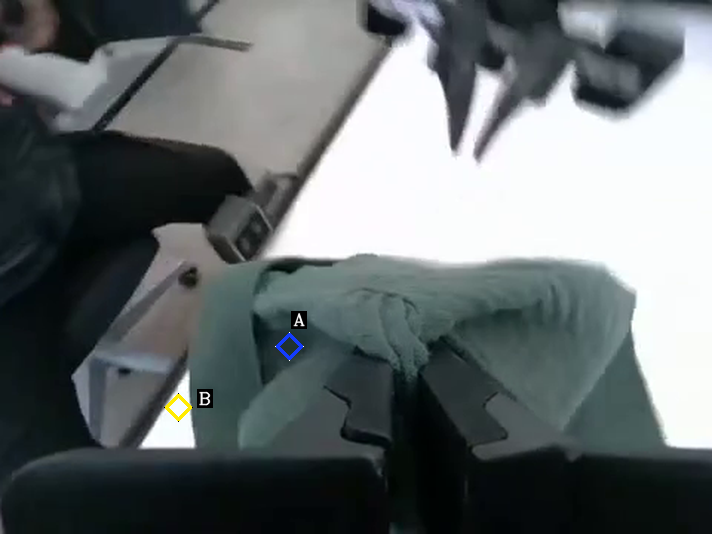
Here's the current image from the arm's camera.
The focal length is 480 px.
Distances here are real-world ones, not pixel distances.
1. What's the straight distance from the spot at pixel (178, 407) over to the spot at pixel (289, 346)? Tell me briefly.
Roughly 30.4 centimeters.
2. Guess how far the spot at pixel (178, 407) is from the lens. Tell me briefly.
The depth is 37.4 centimeters.
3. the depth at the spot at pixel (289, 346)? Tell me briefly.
Estimated at 11.2 centimeters.
